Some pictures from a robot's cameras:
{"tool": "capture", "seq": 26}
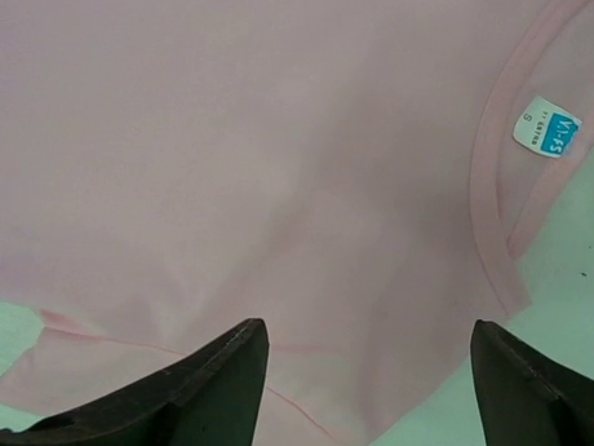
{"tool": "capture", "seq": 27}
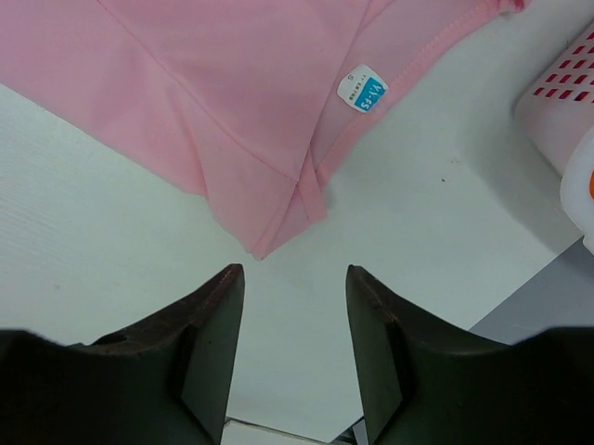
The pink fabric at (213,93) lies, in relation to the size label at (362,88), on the left side of it in the image.
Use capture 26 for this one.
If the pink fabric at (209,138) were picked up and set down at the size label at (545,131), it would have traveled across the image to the right.
